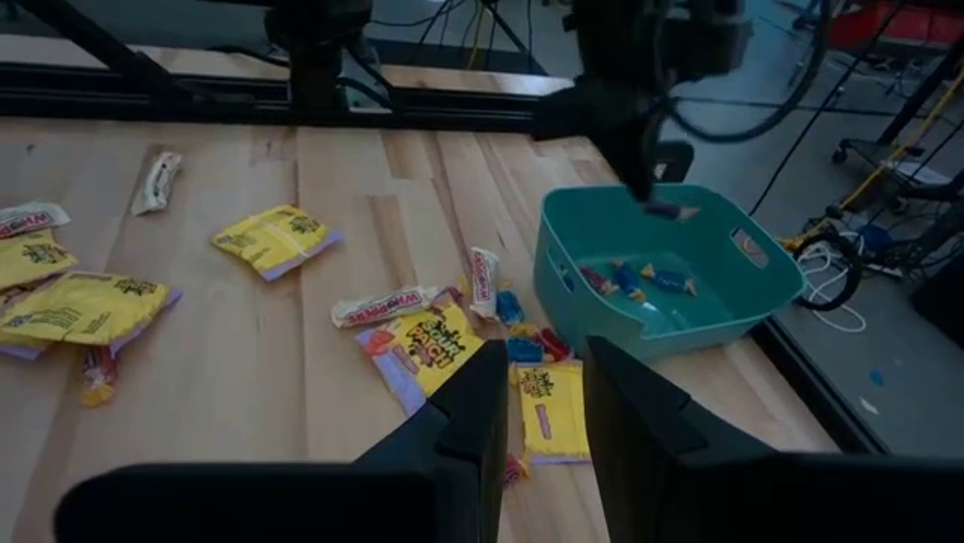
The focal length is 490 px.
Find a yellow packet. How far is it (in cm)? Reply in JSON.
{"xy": [279, 236], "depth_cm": 40.2}
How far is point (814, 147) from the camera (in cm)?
303.7
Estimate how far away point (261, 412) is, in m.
0.31
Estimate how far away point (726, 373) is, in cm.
41.1
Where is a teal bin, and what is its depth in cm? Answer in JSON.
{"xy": [714, 248], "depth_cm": 47.2}
